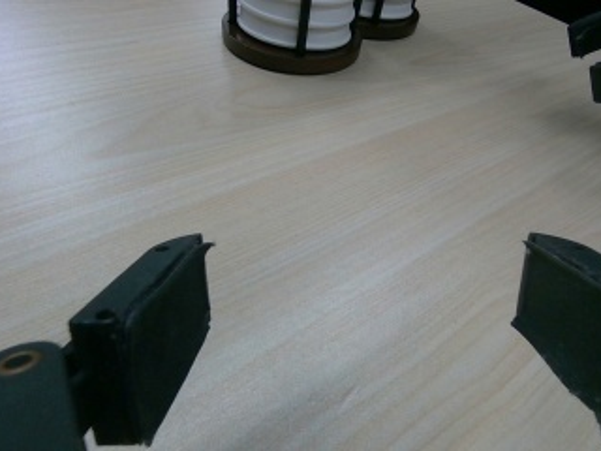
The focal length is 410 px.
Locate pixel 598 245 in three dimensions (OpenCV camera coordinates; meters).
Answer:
(0.154, 0.010, 0.198)

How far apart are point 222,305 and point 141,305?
87 millimetres

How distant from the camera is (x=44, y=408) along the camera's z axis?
53 mm

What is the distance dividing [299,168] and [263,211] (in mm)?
38

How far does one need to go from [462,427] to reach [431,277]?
62mm

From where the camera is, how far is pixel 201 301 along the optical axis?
9.2cm

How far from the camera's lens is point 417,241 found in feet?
0.611

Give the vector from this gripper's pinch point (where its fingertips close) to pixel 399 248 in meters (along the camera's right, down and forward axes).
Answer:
(0.026, 0.004, 0.070)

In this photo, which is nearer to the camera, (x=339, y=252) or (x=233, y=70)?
(x=339, y=252)

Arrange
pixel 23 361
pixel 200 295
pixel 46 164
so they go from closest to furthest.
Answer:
1. pixel 23 361
2. pixel 200 295
3. pixel 46 164

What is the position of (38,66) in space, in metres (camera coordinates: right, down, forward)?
(-0.157, -0.095, 0.254)

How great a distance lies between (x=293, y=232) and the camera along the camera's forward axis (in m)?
0.182

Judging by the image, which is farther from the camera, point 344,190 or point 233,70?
point 233,70

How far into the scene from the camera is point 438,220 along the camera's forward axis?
0.197 m

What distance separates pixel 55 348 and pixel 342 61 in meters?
0.274

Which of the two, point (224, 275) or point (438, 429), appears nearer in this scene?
point (438, 429)

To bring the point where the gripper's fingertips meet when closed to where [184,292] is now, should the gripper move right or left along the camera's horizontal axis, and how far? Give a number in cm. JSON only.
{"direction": "left", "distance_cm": 4.2}

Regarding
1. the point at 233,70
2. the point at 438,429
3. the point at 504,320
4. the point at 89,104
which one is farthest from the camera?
the point at 233,70

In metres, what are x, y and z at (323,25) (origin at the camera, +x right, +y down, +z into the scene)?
(0.016, -0.134, 0.271)

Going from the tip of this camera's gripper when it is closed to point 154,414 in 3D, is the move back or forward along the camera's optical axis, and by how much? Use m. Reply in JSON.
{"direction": "back", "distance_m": 0.039}

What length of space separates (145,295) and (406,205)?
0.156 metres

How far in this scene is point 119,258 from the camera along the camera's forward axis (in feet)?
0.537

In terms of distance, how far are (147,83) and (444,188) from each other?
18.7cm

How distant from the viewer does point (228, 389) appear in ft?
0.433

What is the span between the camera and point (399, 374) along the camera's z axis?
0.460ft

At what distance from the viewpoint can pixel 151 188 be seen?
0.629 feet

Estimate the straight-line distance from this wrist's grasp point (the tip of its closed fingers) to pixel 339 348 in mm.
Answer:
51
